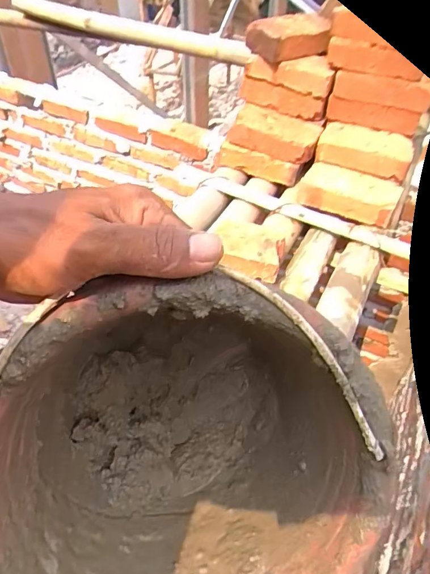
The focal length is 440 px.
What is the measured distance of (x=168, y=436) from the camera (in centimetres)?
38.2

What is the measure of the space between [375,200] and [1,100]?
3.702 feet

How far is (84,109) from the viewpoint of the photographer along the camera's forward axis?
121.8 cm

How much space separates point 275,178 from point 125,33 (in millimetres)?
877

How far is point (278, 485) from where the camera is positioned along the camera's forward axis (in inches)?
13.69

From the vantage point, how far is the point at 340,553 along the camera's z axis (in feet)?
0.919

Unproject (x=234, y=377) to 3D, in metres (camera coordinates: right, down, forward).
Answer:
(0.017, 0.082, 0.397)

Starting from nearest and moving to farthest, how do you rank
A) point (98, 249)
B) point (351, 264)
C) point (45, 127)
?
point (98, 249)
point (351, 264)
point (45, 127)

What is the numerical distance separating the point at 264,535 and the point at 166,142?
3.136ft

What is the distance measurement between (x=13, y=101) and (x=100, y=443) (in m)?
1.214

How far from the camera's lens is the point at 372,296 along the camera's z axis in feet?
3.558

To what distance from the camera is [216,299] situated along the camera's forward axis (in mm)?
227

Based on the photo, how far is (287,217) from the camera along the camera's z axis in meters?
0.740

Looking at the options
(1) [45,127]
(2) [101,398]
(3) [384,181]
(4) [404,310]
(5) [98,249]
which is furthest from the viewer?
(1) [45,127]

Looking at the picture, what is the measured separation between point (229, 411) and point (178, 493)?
0.267ft

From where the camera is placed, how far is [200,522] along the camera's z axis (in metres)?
0.356

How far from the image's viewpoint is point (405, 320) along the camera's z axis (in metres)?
1.075

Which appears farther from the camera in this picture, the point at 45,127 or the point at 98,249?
the point at 45,127

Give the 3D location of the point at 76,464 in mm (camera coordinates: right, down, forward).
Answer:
(-108, 139, 342)

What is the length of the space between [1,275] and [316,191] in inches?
24.43

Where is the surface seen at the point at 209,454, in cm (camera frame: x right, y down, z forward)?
(-0.5, 15.1, 39.4)

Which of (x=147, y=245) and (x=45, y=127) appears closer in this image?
(x=147, y=245)
